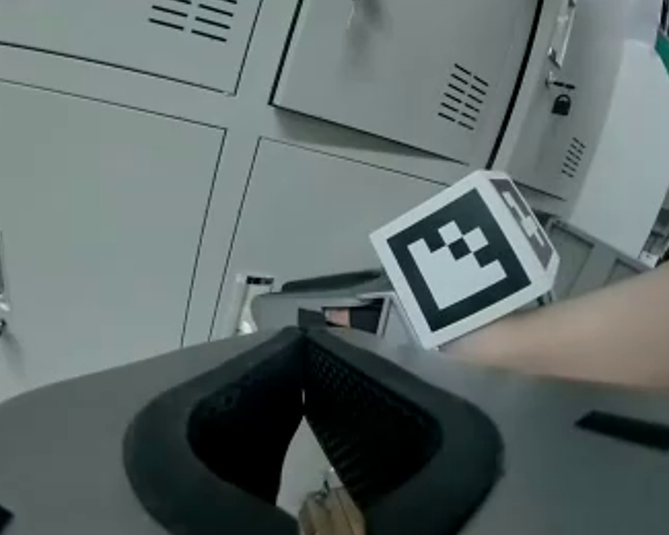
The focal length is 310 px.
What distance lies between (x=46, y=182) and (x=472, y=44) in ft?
1.476

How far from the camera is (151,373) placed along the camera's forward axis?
74 millimetres

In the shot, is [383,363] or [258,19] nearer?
[383,363]

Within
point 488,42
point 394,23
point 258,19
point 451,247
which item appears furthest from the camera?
point 488,42

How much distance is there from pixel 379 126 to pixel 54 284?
0.373 metres

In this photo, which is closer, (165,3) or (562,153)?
(165,3)

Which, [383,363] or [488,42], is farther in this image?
[488,42]

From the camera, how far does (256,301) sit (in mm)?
240

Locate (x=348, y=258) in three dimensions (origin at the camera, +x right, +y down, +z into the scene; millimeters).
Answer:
(17, -10, 368)

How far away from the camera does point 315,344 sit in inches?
4.20

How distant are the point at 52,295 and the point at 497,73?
0.564 metres

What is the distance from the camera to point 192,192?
0.258m

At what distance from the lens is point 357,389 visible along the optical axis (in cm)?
8.7

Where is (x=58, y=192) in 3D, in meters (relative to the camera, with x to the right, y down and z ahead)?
(-0.246, -0.052, 0.212)

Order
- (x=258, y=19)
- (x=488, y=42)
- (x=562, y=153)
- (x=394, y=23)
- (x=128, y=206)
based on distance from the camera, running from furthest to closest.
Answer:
(x=562, y=153)
(x=488, y=42)
(x=128, y=206)
(x=394, y=23)
(x=258, y=19)

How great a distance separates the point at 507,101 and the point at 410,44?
177 millimetres

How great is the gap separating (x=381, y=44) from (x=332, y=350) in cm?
25.7

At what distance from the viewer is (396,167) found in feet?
1.058

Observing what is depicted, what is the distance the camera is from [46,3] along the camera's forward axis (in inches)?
4.71

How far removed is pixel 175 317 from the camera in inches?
13.04

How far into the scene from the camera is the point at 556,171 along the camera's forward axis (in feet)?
1.405

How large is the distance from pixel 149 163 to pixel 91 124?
2.39 inches

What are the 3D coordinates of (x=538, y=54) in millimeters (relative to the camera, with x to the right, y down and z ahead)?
(265, -243, 291)
